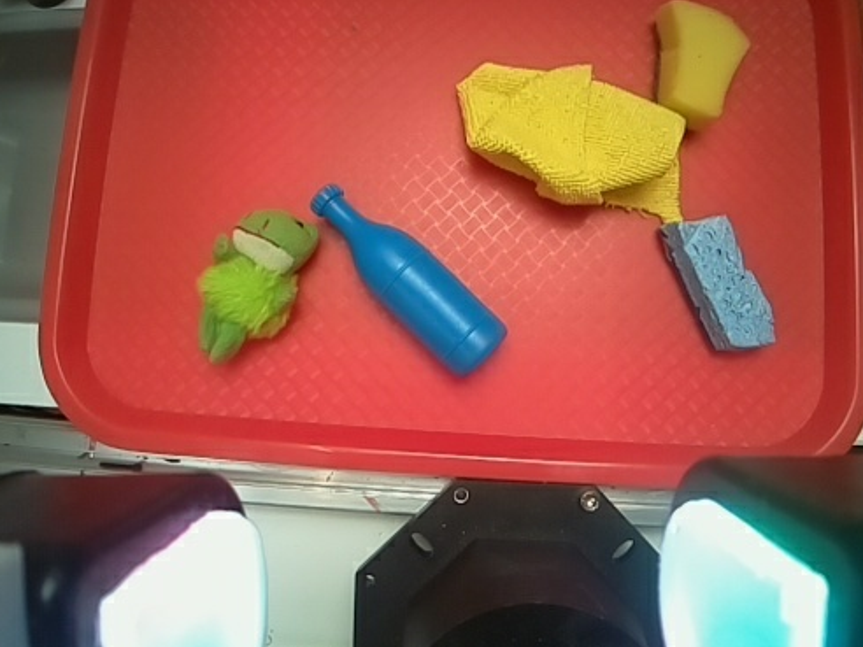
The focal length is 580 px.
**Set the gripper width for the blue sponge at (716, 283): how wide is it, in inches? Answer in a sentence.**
The physical width of the blue sponge at (716, 283) comes out to 1.2 inches.

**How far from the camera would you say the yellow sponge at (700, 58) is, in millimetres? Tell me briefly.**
The yellow sponge at (700, 58) sits 280 millimetres from the camera.

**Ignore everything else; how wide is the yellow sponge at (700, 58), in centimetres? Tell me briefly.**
Edge to edge, the yellow sponge at (700, 58) spans 3.9 centimetres.

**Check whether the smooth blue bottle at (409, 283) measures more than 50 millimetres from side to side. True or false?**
False

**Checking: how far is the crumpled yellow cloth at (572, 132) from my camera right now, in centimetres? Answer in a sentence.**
The distance between the lens and the crumpled yellow cloth at (572, 132) is 27.3 centimetres.

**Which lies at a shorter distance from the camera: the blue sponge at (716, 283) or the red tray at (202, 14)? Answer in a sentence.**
For the blue sponge at (716, 283) versus the red tray at (202, 14), closer to the camera is the blue sponge.

